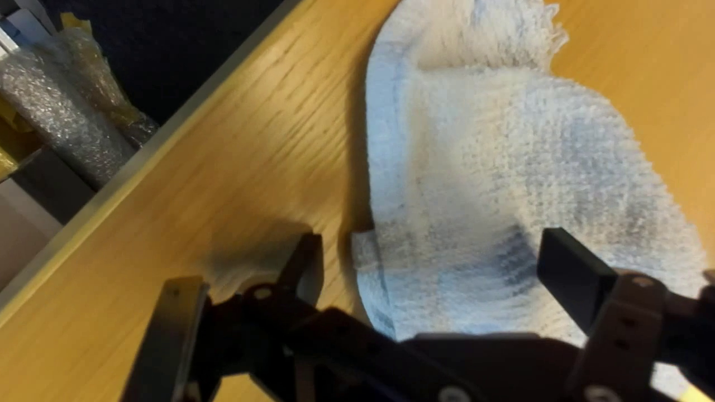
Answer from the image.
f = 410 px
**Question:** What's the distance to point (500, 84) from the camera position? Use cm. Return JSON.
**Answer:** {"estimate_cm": 15.8}

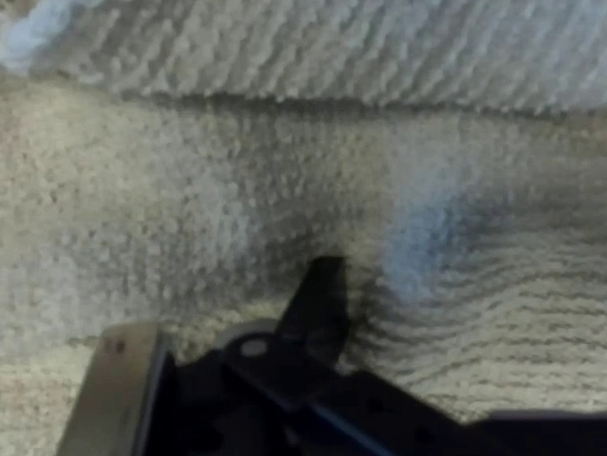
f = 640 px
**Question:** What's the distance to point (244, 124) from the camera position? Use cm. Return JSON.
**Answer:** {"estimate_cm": 13.8}

